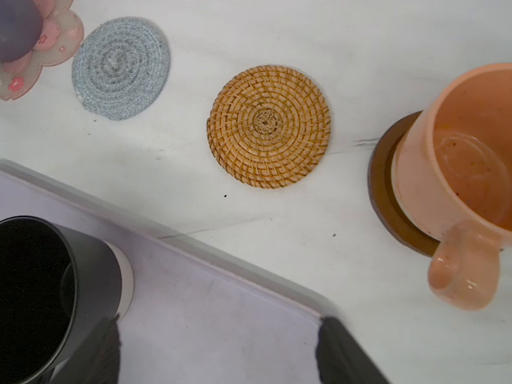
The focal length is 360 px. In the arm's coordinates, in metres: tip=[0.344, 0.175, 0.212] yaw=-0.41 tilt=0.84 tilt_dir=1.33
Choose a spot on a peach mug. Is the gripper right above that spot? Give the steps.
Peach mug: pixel (510, 164)
Where the gripper would land: (264, 307)
Gap right in the picture: about 0.176 m
Gap up in the picture: about 0.091 m
Picture right, in the arm's axes = (cos(yaw), sin(yaw)) = (cos(-0.41), sin(-0.41)) = (0.917, -0.399)
Picture up, in the arm's axes = (-sin(yaw), cos(yaw)) = (0.399, 0.917)
Move = gap right * picture right + gap up * picture up = 0.176 * (0.917, -0.399) + 0.091 * (0.399, 0.917) = (0.198, 0.013) m
New position = tip + move = (0.344, 0.175) + (0.198, 0.013) = (0.542, 0.188) m
Length of the move = sqrt(0.198^2 + 0.013^2) = 0.198 m
Lined up (within 0.02 m)? 0.198 >= 0.02, so no
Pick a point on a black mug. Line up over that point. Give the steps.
Black mug: pixel (39, 277)
Where the gripper would land: (264, 307)
Gap right in the picture: about -0.170 m
Gap up in the picture: about 0.018 m
Picture right, in the arm's axes = (cos(yaw), sin(yaw)) = (cos(-0.41), sin(-0.41)) = (0.917, -0.399)
Picture up, in the arm's axes = (-sin(yaw), cos(yaw)) = (0.399, 0.917)
Move = gap right * picture right + gap up * picture up = -0.170 * (0.917, -0.399) + 0.018 * (0.399, 0.917) = (-0.149, 0.084) m
New position = tip + move = (0.344, 0.175) + (-0.149, 0.084) = (0.195, 0.259) m
Length of the move = sqrt((-0.149)^2 + 0.084^2) = 0.171 m
Lined up before the move (within 0.02 m)? 0.171 >= 0.02, so no
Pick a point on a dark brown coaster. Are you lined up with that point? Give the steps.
Dark brown coaster: pixel (393, 217)
Where the gripper would land: (264, 307)
Gap right in the picture: about 0.100 m
Gap up in the picture: about 0.061 m
Picture right, in the arm's axes = (cos(yaw), sin(yaw)) = (cos(-0.41), sin(-0.41)) = (0.917, -0.399)
Picture up, in the arm's axes = (-sin(yaw), cos(yaw)) = (0.399, 0.917)
Move = gap right * picture right + gap up * picture up = 0.100 * (0.917, -0.399) + 0.061 * (0.399, 0.917) = (0.116, 0.016) m
New position = tip + move = (0.344, 0.175) + (0.116, 0.016) = (0.460, 0.191) m
Length of the move = sqrt(0.116^2 + 0.016^2) = 0.117 m
Lined up (within 0.02 m)? 0.117 >= 0.02, so no
